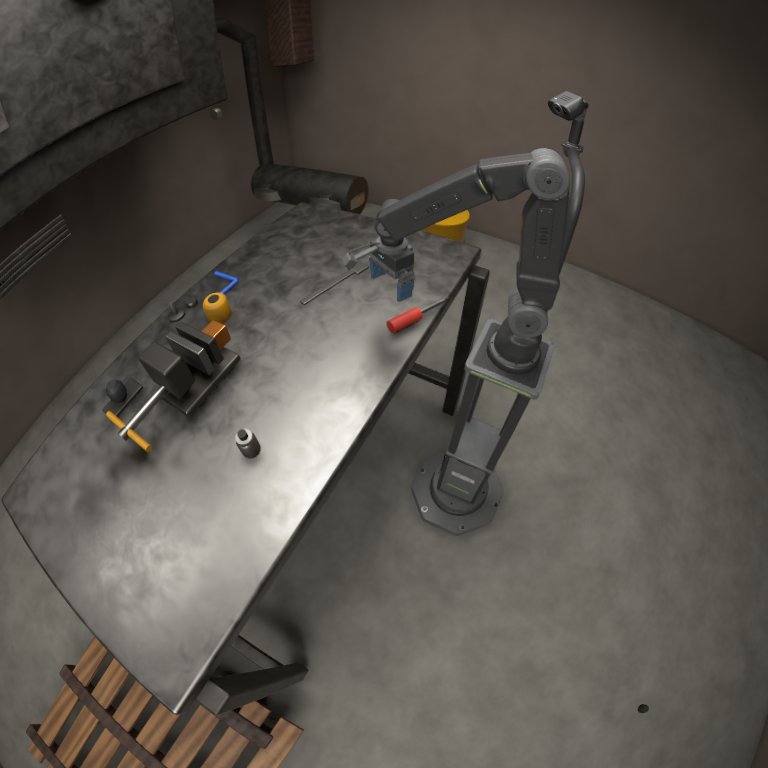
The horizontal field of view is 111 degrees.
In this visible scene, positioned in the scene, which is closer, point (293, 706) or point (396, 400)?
point (293, 706)

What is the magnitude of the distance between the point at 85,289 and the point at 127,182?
718 millimetres

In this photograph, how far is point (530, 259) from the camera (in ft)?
2.250

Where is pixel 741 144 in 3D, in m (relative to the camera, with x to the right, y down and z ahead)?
(2.148, -1.439, 1.349)

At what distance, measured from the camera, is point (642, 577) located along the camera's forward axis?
4.446 ft

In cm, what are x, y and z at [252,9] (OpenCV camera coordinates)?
(-96.7, -275.4, 185.3)

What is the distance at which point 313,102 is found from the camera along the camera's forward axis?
103.39 inches

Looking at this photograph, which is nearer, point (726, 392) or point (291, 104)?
point (726, 392)

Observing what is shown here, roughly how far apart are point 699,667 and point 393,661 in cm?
142.6

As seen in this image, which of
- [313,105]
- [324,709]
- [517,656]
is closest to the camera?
[324,709]

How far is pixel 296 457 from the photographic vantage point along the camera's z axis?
2.594 ft

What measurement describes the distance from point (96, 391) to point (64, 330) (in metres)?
1.590

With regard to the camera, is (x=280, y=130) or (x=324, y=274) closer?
(x=324, y=274)

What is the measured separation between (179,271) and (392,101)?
6.638 ft

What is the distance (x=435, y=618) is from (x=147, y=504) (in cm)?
113.8

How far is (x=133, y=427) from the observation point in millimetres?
736

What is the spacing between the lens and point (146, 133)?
1150mm

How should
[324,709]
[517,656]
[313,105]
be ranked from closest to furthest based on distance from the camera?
1. [324,709]
2. [517,656]
3. [313,105]

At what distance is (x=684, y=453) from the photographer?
1716 mm

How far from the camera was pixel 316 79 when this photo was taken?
96.28 inches

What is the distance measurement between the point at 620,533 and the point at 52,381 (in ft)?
10.825

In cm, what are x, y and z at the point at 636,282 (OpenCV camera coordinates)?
(189.5, -76.2, 247.9)

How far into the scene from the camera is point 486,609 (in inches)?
52.88
